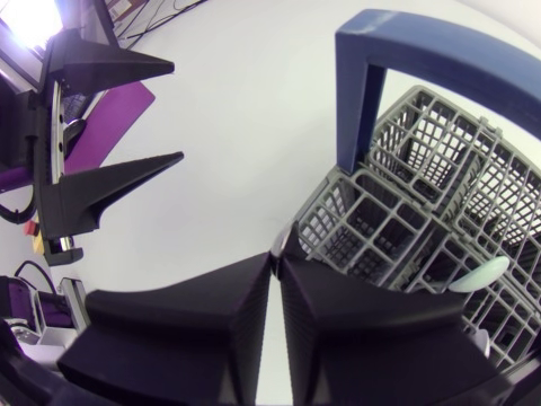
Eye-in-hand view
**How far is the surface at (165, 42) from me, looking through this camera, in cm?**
52.3 centimeters.

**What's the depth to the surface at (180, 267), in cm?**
28.5 centimeters.

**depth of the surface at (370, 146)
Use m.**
0.124 meters.

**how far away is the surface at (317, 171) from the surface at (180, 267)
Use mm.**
191 millimeters.

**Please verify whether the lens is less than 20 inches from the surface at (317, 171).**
Yes.

